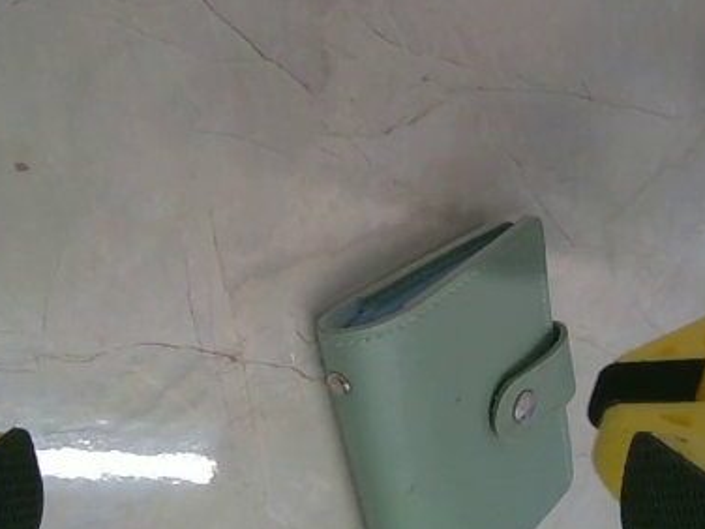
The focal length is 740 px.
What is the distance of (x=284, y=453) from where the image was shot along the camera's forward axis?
0.649 feet

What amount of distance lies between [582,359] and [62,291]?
0.20 meters

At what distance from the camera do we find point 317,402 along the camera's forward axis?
20.1cm

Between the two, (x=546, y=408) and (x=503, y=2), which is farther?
(x=546, y=408)

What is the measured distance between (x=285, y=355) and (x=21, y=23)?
100 mm

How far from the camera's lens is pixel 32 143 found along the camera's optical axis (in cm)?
13.8

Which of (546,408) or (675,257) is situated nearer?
(546,408)

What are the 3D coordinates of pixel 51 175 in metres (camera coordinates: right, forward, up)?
(-0.059, 0.142, 0.018)

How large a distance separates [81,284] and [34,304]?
1.0 centimetres

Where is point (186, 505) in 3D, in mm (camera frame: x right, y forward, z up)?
(-40, 182, -58)

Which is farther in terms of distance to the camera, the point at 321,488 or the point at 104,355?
the point at 321,488

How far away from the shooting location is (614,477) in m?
0.15

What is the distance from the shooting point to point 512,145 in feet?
0.74

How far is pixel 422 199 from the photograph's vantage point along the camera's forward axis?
20.7 cm

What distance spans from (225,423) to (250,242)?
0.04m

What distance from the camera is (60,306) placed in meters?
0.15

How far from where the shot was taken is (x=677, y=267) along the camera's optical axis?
30.7 centimetres

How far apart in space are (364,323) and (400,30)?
0.08 meters

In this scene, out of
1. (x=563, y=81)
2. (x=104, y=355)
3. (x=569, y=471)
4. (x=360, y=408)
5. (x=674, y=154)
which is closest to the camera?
(x=104, y=355)

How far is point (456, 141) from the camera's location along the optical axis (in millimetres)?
210

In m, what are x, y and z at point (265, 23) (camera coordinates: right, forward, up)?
(-0.020, 0.163, 0.055)

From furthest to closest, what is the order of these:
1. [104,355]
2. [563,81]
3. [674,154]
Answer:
1. [674,154]
2. [563,81]
3. [104,355]
